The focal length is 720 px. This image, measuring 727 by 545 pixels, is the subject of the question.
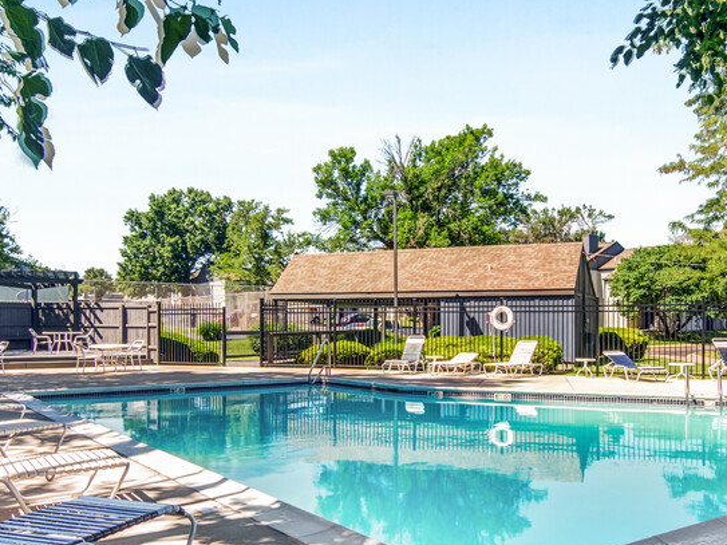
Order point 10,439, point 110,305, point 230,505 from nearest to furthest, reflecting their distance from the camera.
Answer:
point 230,505 → point 10,439 → point 110,305

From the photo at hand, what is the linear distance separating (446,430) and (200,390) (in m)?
6.90

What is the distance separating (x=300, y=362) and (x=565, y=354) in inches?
341

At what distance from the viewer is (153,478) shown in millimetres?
6374

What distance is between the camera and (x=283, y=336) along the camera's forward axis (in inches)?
913

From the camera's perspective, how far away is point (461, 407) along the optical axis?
14012mm

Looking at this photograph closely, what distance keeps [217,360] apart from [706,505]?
58.7 ft

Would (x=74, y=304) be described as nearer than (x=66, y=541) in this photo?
No

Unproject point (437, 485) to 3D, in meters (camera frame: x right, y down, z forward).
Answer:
(0.87, 2.50, 8.28)

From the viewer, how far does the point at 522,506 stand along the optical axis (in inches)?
285

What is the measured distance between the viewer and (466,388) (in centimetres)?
1493

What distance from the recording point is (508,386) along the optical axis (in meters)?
15.3

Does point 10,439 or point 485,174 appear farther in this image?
point 485,174

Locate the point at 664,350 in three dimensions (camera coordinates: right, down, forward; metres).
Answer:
(11.00, 2.85, 25.43)

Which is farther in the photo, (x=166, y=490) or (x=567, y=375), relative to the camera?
(x=567, y=375)

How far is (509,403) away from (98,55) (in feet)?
43.8

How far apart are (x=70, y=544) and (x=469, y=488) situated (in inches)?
215

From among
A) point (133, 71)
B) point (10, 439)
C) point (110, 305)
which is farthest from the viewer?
point (110, 305)

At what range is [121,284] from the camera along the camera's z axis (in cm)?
3007

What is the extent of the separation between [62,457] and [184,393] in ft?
35.9

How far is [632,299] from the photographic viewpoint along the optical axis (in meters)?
38.8

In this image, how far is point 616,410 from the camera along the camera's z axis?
1298 cm

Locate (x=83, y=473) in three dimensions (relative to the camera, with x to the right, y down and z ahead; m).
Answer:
(-2.48, 1.81, 6.58)
